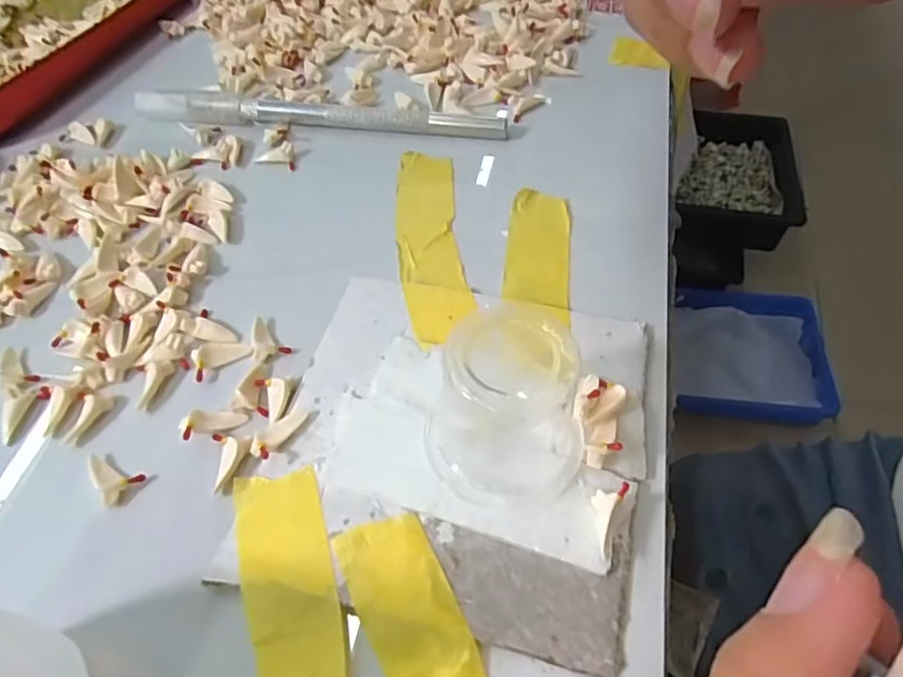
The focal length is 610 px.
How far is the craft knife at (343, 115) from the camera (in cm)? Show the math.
Opposite edges: (134, 103), (508, 122)
True size parallel to the image plane ≈ 14.6 cm
Size in the image = √((508 − 134)² + (122 − 103)²) = 374 px
Distance from the camera = focal length × true size / size in the image = 610 × 14.6 / 374 = 23.8 cm
